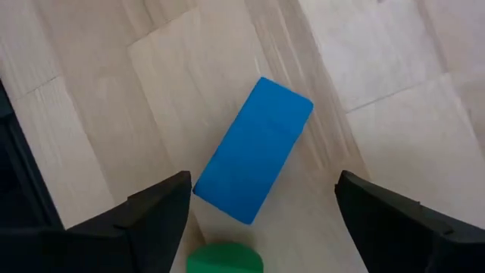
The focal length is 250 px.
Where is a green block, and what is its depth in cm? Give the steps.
Pixel: (228, 257)
Edges: (189, 257), (260, 257)
Size in pixels = 260 - 189 = 71 px
Physical size ~ 3.5 cm
Depth = focal length * physical size / size in pixels = 250 * 3.5 / 71 = 12.3 cm
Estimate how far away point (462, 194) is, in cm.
10.8
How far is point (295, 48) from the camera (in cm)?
11.6
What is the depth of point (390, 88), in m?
0.109
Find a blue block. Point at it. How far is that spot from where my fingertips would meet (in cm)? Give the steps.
Where the fingertips would meet: at (267, 179), depth ~ 10.9 cm
Blue block: at (239, 174), depth ~ 10.6 cm
Ahead = object depth - fingertip depth = 10.6 - 10.9 = -0.3 cm
Right of the fingertips ~ -1.2 cm
Down from the fingertips ~ -0.3 cm
Total distance = sqrt(ahead**2 + right**2 + down**2) = sqrt((-0.3)**2 + (-1.2)**2 + (-0.3)**2) = 1.3 cm
